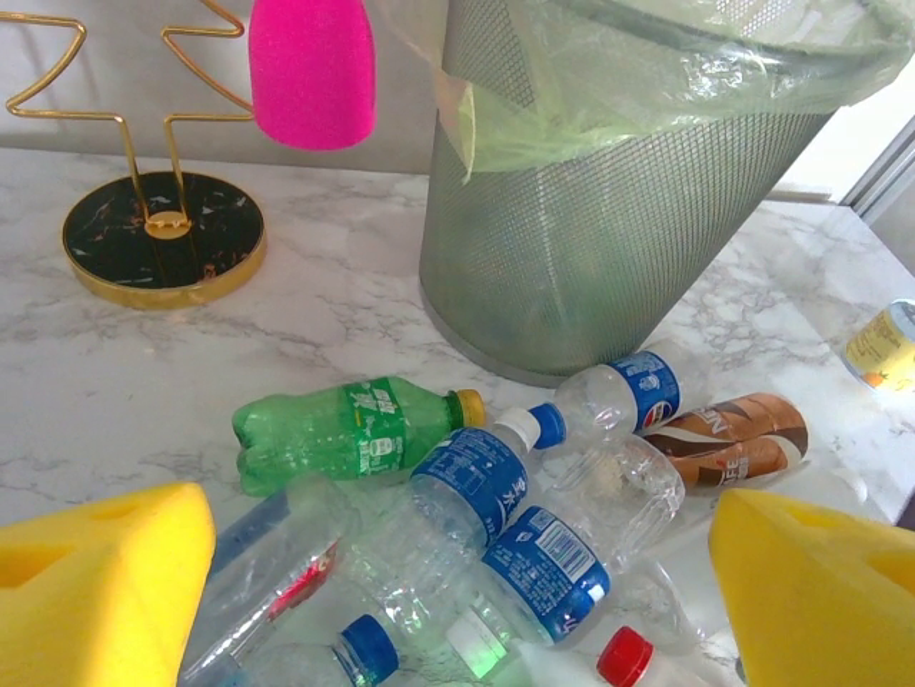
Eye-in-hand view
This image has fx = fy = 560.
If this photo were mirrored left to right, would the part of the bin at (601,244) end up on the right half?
No.
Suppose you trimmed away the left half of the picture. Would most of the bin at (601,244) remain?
Yes.
